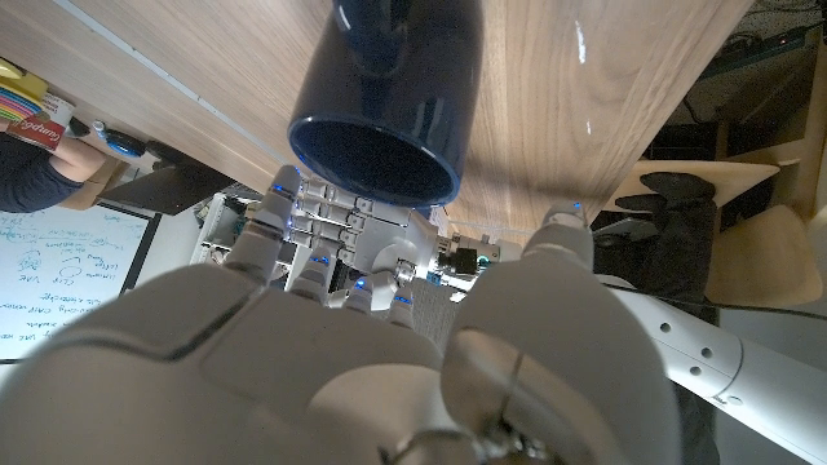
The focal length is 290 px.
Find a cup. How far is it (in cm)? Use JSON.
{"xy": [387, 78], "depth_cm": 10.2}
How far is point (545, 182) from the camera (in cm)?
32.2
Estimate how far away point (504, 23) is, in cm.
16.5
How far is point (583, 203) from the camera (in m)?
0.346
